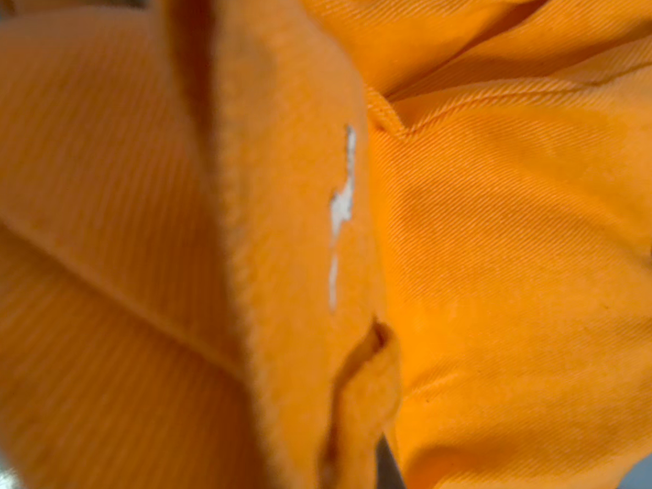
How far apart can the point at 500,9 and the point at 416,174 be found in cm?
6.2

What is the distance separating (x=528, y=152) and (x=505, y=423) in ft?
0.320

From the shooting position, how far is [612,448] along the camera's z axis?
0.499 ft

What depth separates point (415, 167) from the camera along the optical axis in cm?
12.5

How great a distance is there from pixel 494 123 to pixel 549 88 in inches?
0.74

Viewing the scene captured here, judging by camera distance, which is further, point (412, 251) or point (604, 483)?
point (604, 483)

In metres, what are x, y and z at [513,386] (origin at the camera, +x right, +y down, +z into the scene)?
(0.073, 0.052, 0.150)

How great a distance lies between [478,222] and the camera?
5.10 inches

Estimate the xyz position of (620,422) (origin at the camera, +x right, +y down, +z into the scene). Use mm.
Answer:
(115, 65, 152)

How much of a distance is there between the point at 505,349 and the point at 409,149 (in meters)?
0.080

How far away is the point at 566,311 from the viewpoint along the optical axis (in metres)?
0.144

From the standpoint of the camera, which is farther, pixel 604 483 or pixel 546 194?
pixel 604 483

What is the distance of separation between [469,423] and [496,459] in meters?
0.016

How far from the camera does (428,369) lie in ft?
0.449

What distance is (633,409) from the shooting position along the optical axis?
0.499 ft

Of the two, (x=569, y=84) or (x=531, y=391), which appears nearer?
(x=569, y=84)

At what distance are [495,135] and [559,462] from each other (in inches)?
4.80

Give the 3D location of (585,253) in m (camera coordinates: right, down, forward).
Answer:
(0.093, 0.003, 0.138)

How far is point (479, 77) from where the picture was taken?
13.1 cm

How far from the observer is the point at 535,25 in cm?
12.9

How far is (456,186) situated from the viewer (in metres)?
0.127
